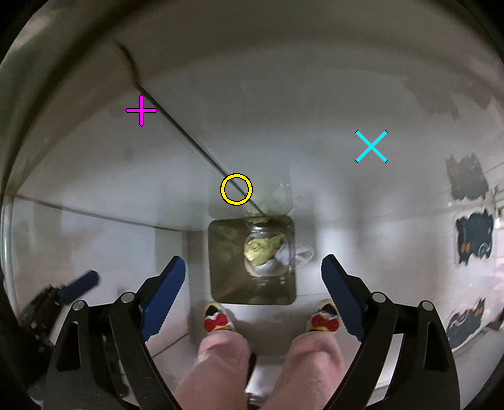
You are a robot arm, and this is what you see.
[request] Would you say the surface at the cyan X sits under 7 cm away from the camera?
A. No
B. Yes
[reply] A. No
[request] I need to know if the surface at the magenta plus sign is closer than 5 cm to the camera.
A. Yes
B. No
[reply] B. No
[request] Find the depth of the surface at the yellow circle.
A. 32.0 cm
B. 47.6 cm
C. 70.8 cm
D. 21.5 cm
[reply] D. 21.5 cm
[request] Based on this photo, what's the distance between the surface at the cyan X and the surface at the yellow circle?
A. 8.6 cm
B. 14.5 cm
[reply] B. 14.5 cm
